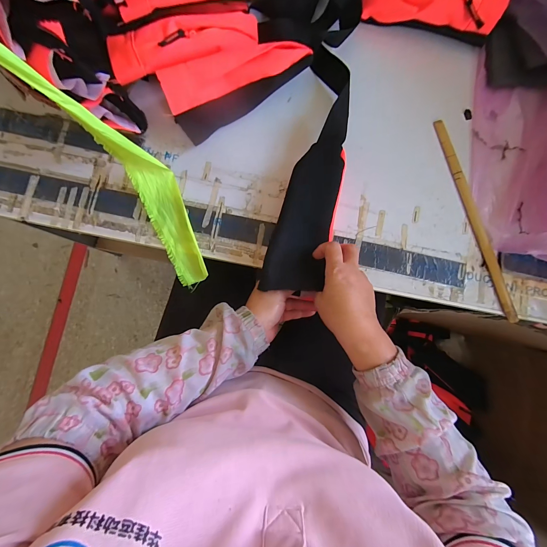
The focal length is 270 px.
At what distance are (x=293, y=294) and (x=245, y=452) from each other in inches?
8.90

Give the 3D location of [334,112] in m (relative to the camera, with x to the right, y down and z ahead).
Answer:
(0.090, -0.239, 0.402)

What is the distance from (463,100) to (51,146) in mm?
678

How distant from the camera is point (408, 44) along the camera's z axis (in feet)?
1.573

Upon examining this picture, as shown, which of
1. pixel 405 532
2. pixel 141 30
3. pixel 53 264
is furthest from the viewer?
pixel 53 264

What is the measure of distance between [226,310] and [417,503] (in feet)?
0.946

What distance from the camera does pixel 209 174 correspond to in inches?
17.26

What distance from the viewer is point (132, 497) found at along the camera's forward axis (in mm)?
165

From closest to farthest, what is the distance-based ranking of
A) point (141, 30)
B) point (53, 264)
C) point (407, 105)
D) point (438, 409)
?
point (438, 409) → point (141, 30) → point (407, 105) → point (53, 264)

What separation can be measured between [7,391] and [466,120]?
1.677 meters

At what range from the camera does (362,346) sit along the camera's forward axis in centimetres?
31.0

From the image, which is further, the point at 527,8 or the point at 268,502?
the point at 527,8

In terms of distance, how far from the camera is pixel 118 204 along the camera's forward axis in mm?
427

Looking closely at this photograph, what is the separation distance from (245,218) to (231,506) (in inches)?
13.72

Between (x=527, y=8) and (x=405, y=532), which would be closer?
(x=405, y=532)

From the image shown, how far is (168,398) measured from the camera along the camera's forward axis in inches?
11.55

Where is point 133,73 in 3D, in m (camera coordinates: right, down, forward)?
(-0.206, -0.294, 0.400)

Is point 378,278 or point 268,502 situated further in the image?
point 378,278

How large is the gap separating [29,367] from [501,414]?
5.786 feet

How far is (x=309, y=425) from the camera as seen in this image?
1.059 feet

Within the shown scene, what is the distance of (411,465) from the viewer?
0.287 metres

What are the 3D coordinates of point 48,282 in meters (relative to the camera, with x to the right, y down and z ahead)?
(-0.935, 0.039, 1.132)

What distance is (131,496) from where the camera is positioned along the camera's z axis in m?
0.166
